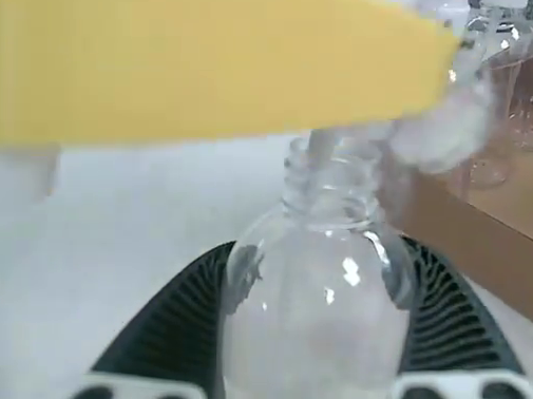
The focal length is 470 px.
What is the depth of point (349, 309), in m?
0.10
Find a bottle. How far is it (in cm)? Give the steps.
Position in the image: (319, 292)
Opposite edges: (224, 281), (415, 284)
Apparent span = √((415 − 224)² + (284 − 281)²) = 191 px
Actual span ≈ 4.1 cm
Depth = focal length × actual span / apparent span = 470 × 4.1 / 191 = 10.1 cm
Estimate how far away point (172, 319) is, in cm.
9.1
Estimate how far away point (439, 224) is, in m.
0.25
